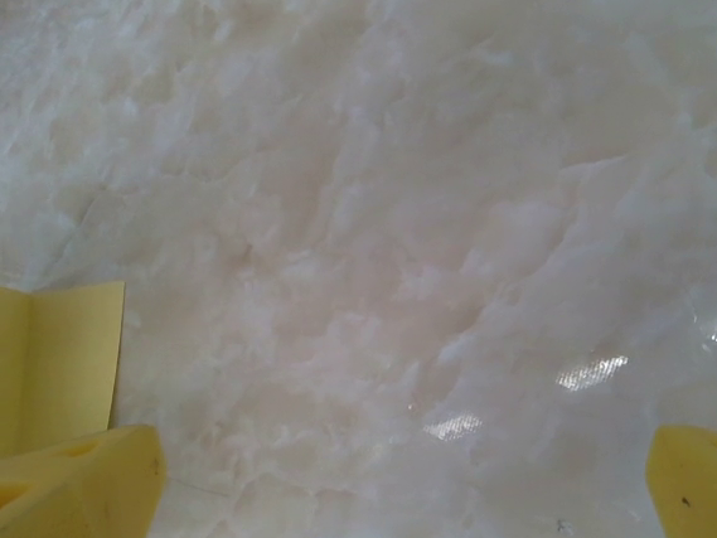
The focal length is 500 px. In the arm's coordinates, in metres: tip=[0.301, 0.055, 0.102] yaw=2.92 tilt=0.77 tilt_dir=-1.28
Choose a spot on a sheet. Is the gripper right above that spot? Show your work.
Sheet: at (57, 357)
Where the gripper would land: (517, 408)
Offset right in the picture ≈ -0.270 m
Offset up in the picture ≈ 0.019 m
Picture right, in the arm's axes = (cos(yaw), sin(yaw)) = (cos(2.92), sin(2.92)) = (-0.976, 0.220)
Picture up, in the arm's axes = (-sin(yaw), cos(yaw)) = (-0.220, -0.976)
Move = offset right × picture right + offset up × picture up = -0.270 × (-0.976, 0.220) + 0.019 × (-0.220, -0.976) = (0.259, -0.078) m
Target = tip + move = (0.301, 0.055) + (0.259, -0.078) = (0.560, -0.023) m
Length of the move = √(0.259² + (-0.078)²) = 0.270 m
Lined up (within 0.02 m)? 0.270 ≥ 0.02, so no
